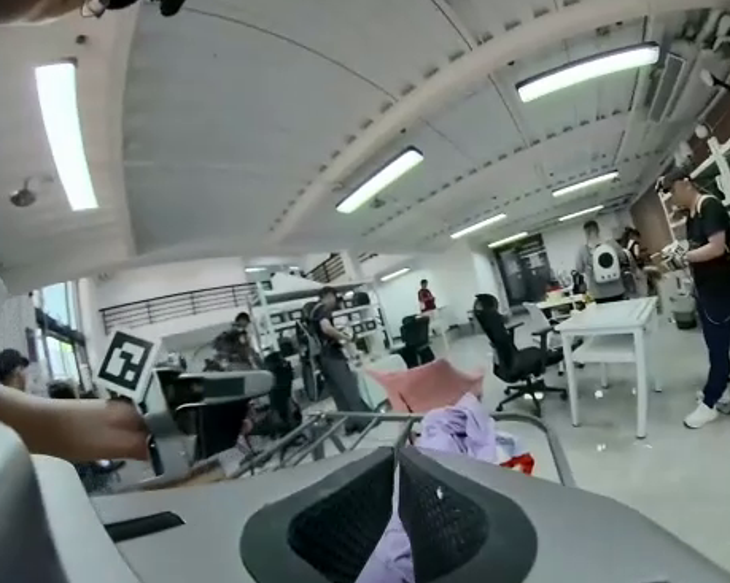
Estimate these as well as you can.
From the viewpoint of this photo, the point at [462, 142] is 2.50m away.
The z-distance from the camera to the point at [366, 229] is 4.61m.
The distance of the point at [282, 193] from the point at [462, 142] is about 2.15m.
Relative to the camera, the point at [406, 166] sits at a depth of 2.21m.
Comparing the point at [218, 167] and the point at [188, 253], the more distant object is the point at [188, 253].
The camera sees the point at [601, 369] at a depth of 1.46m.
As the crow flies, the point at [406, 166] to the point at [218, 167] is 1.74m.
